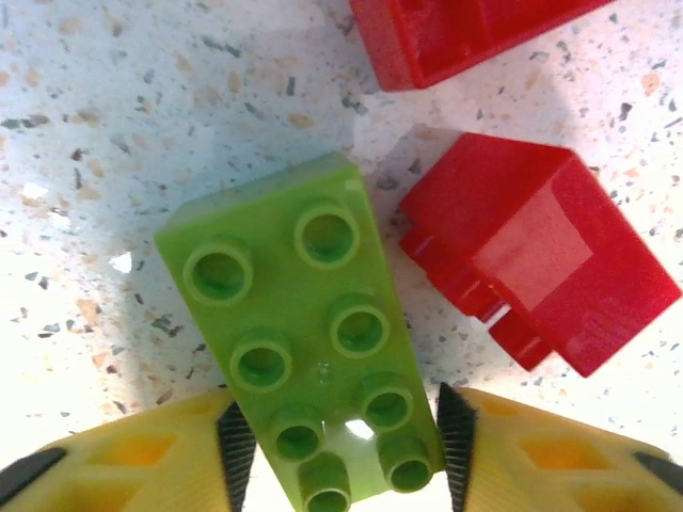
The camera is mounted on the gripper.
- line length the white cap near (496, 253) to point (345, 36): no white cap in view
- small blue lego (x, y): not found
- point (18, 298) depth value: 8 centimeters
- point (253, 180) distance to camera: 8 centimeters
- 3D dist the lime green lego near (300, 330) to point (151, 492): 3 centimeters
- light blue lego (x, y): not in frame
